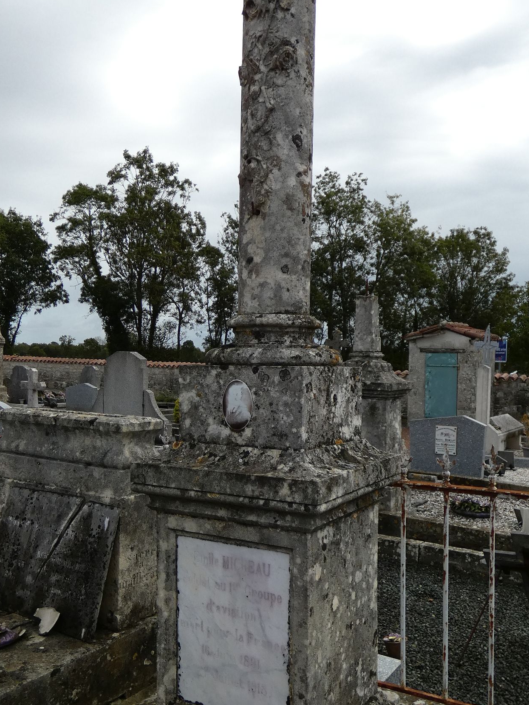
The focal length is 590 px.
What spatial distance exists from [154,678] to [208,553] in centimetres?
159

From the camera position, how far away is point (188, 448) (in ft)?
6.66

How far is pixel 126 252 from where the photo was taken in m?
35.3

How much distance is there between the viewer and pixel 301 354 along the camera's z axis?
1.87m

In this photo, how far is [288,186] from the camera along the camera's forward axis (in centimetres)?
205

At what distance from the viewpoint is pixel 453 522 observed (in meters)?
6.55

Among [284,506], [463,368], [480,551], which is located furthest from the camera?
[463,368]

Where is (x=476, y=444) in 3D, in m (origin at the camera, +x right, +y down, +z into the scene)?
(3.49, 1.53, 9.66)

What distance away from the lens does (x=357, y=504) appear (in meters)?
2.01

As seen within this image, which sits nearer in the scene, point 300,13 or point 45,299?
point 300,13

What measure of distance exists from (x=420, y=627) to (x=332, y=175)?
3319cm

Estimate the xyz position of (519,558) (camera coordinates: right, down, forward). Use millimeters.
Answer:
(1945, 1583, 4439)

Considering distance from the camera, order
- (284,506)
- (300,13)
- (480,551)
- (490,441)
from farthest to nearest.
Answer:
(490,441) → (480,551) → (300,13) → (284,506)

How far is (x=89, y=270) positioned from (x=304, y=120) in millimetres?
35992

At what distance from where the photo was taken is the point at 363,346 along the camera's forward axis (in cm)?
804

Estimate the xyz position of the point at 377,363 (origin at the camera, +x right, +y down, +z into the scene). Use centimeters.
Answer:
(152, 16, 793)

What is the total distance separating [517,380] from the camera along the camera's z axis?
21894 millimetres

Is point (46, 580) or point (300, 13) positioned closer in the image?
point (300, 13)

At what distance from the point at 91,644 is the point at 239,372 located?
68.2 inches

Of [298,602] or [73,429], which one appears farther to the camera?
[73,429]

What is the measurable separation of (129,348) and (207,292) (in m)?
5.99

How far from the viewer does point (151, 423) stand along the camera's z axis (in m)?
3.13

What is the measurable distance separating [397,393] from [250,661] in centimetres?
619
